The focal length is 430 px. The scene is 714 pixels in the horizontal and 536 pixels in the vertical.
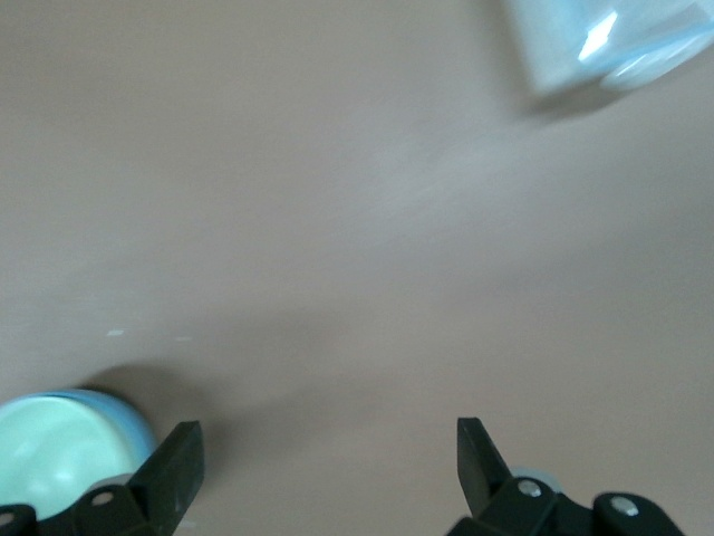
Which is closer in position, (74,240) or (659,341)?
(74,240)

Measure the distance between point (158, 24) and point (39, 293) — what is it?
0.807 ft

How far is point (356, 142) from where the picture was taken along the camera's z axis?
371 millimetres

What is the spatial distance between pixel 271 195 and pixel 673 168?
0.363 metres

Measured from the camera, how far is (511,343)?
38.8 cm

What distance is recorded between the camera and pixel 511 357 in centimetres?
38.8

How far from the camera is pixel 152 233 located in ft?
1.194

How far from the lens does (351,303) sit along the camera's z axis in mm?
377

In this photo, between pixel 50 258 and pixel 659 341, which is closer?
pixel 50 258

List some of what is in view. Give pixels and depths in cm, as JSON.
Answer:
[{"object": "blue bowl", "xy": [135, 423], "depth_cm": 35.2}]

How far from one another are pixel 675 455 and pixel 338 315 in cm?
34.2

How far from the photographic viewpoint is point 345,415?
0.381 m

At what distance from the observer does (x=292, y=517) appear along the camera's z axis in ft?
1.251

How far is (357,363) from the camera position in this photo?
37.9 centimetres

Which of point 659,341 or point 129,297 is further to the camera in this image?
point 659,341

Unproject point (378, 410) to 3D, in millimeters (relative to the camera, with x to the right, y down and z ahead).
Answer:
(17, 125, 382)

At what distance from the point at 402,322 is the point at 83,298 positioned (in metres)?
0.272

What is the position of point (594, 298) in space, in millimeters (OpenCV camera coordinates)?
(213, 26, 390)
